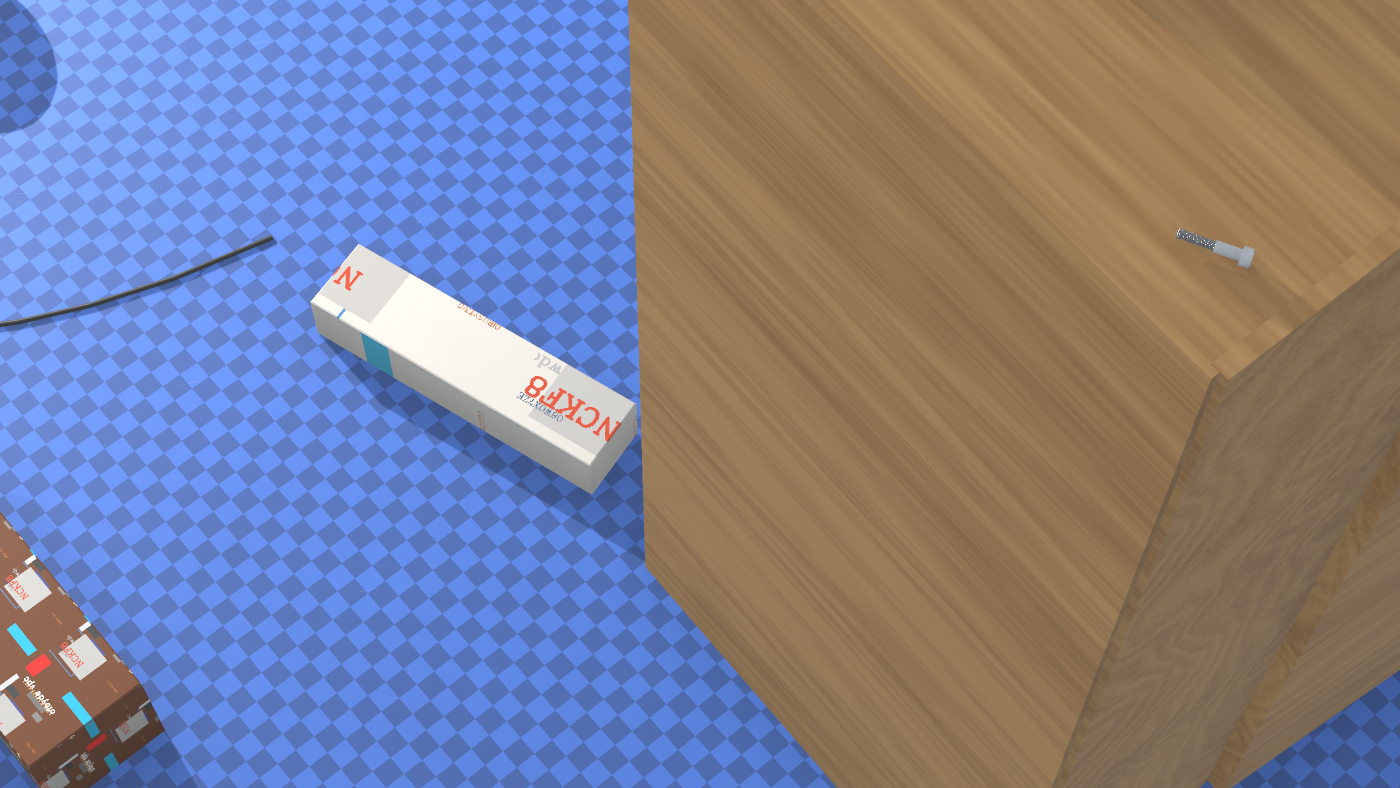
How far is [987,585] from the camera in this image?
3.277ft

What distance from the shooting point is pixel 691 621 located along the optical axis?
1398mm

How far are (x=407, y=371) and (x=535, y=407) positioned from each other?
3.28 inches

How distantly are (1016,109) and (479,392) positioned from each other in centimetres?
67.1

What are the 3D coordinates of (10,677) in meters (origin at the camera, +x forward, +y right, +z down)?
(1.306, -0.357, 0.147)

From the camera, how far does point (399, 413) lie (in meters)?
1.46

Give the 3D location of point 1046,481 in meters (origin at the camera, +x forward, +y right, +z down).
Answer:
(0.893, 0.123, 0.031)

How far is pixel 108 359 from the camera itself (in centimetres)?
147.3

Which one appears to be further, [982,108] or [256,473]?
[256,473]

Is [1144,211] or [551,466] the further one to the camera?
[551,466]

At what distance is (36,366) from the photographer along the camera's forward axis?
147.1 cm

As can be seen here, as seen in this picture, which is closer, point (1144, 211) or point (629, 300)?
point (1144, 211)

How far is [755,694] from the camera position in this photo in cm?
137.8

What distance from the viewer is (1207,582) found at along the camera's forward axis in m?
0.95

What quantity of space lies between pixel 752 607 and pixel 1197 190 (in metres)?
0.55

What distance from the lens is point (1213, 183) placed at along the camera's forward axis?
78.3 cm

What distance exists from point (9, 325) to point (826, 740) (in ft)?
1.79
